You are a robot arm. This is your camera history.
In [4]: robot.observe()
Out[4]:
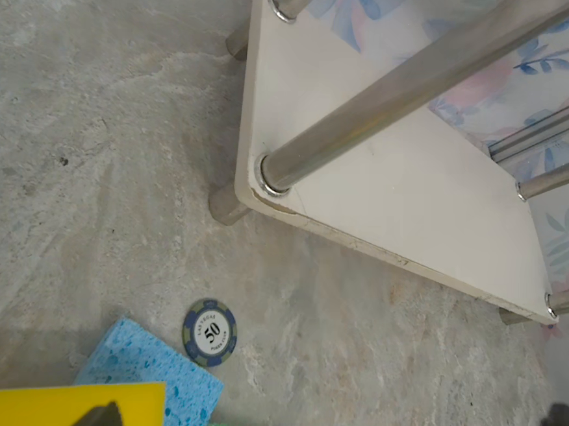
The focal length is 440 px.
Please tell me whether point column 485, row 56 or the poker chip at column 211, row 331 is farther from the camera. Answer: The poker chip at column 211, row 331, by depth.
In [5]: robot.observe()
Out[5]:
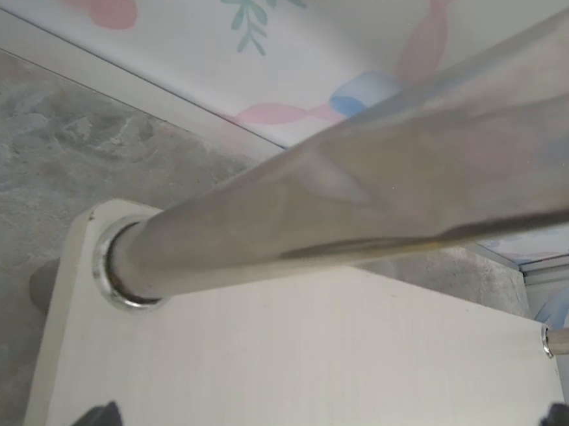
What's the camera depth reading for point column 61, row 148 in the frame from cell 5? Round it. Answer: About 22 centimeters from the camera.
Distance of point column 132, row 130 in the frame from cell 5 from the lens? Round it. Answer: Looks like 25 centimeters.
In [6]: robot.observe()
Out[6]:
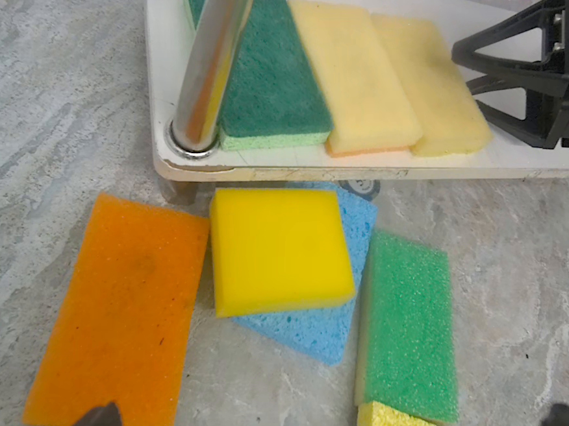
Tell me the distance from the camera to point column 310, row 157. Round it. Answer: 28 centimeters or so.
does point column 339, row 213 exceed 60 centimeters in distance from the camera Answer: No
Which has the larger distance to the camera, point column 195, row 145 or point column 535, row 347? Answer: I think point column 535, row 347.
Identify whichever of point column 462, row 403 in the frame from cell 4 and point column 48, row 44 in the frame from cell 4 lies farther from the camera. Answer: Point column 462, row 403 in the frame from cell 4 is deeper.
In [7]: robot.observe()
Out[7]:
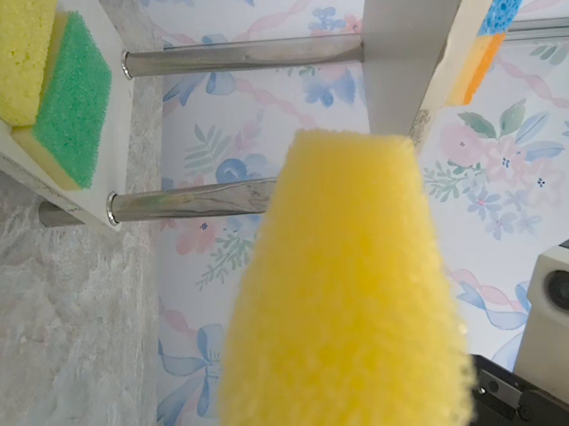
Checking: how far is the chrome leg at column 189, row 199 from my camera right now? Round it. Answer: 45 centimeters from the camera.
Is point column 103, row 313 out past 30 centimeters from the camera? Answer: Yes
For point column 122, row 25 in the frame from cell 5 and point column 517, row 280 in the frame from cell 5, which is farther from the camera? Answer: Point column 517, row 280 in the frame from cell 5, by depth.
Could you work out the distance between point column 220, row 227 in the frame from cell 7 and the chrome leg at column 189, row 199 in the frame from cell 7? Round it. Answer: The distance is about 41 centimeters.
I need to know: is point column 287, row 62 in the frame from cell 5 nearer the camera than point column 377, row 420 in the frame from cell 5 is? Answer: No
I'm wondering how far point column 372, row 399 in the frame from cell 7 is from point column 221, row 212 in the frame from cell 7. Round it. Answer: I get 39 centimeters.
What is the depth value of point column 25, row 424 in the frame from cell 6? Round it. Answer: It's 24 centimeters away.
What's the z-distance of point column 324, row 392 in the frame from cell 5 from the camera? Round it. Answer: 21 centimeters, roughly.
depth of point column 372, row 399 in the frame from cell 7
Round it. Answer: Maybe 6 centimeters.
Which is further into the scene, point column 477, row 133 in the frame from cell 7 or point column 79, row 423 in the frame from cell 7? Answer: Looks like point column 477, row 133 in the frame from cell 7.
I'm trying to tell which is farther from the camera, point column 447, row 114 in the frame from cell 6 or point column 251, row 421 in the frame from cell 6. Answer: Point column 447, row 114 in the frame from cell 6 is further away.
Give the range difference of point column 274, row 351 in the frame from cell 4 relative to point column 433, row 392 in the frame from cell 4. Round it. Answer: About -11 centimeters.
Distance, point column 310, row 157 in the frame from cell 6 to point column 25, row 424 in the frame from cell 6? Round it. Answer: I'd say 20 centimeters.
